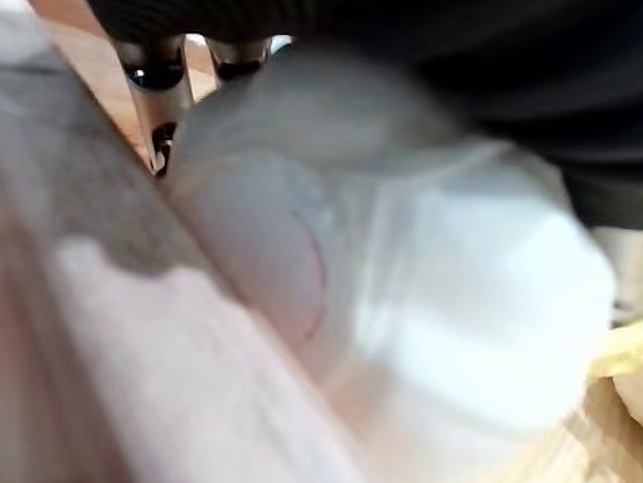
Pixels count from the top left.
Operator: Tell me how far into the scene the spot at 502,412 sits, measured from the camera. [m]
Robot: 0.063 metres, roughly.
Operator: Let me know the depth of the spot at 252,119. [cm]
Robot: Roughly 6.5 centimetres from the viewpoint.
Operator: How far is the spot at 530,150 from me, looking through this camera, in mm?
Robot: Depth: 63 millimetres.
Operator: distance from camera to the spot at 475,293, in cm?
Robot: It's roughly 6.2 centimetres from the lens.
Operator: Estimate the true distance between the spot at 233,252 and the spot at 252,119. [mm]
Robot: Approximately 21 millimetres.
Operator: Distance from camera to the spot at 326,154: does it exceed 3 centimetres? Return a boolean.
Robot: True
